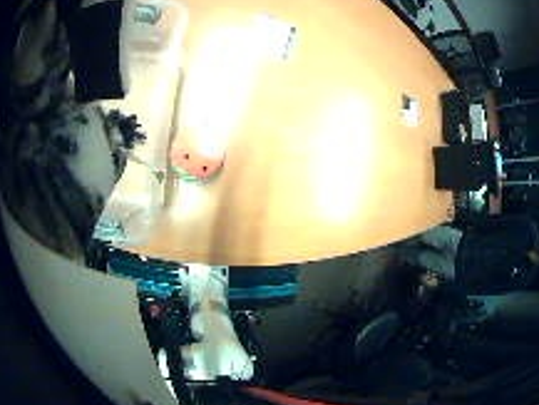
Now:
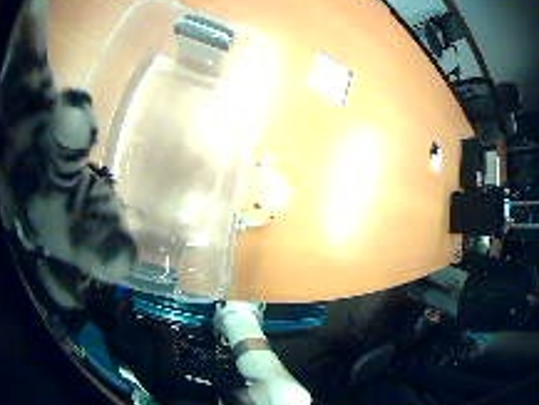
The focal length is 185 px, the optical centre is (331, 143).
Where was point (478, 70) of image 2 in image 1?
[455, 25]
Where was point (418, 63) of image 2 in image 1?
[378, 16]
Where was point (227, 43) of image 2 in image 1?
[151, 16]
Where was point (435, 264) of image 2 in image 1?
[420, 223]
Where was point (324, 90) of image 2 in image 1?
[263, 48]
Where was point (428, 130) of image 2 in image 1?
[396, 84]
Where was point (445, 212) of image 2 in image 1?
[428, 168]
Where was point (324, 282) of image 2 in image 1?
[287, 243]
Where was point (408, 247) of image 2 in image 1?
[385, 204]
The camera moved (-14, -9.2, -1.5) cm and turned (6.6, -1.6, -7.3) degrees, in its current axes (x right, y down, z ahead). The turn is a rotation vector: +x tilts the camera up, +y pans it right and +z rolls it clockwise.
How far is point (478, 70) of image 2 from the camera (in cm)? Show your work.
Match in image 1: (455, 25)
Lens distortion: too large to triangulate
Depth by eye: about 265.1 cm
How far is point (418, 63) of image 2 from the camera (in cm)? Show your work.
Match in image 1: (378, 16)
Lens distortion: too large to triangulate
Depth by eye: about 101.3 cm
